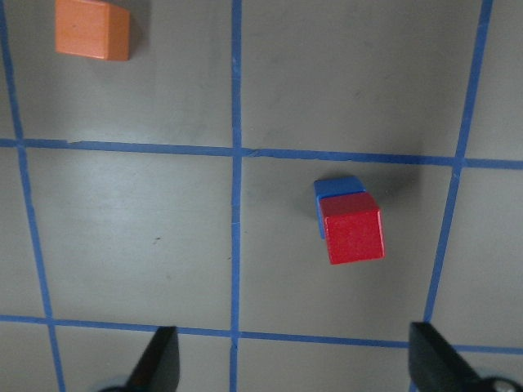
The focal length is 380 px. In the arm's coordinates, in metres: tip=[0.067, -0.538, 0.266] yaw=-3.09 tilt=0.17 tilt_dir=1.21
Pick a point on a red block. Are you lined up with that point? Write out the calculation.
Red block: at (351, 216)
Spot straight below the gripper: (291, 187)
Gap right in the image: about 0.053 m
Gap up in the image: about -0.004 m
Image right, in the arm's axes = (cos(yaw), sin(yaw)) = (cos(-3.09), sin(-3.09)) = (-0.999, -0.052)
Image up, in the arm's axes = (-sin(yaw), cos(yaw)) = (0.052, -0.999)
Move = gap right * image right + gap up * image up = 0.053 * (-0.999, -0.052) + (-0.004) * (0.052, -0.999) = (-0.053, 0.001) m
Target = tip + move = (0.067, -0.538) + (-0.053, 0.001) = (0.014, -0.537) m
Distance to move = sqrt((-0.053)^2 + 0.001^2) = 0.053 m
Lined up (within 0.02 m)? 0.053 >= 0.02, so no
